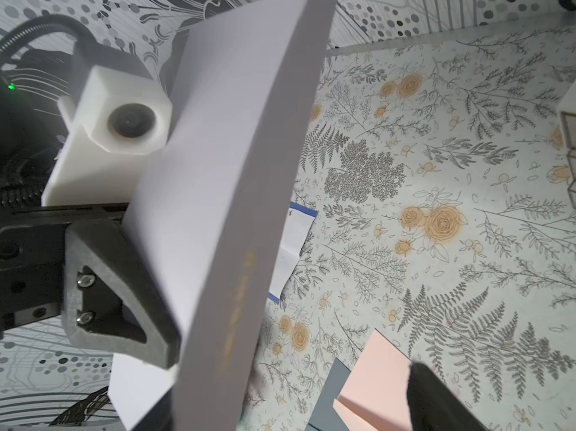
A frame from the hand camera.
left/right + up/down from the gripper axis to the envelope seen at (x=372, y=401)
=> right 0.076 m, down 0.249 m
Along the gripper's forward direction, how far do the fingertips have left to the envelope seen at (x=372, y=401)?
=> 0.152 m
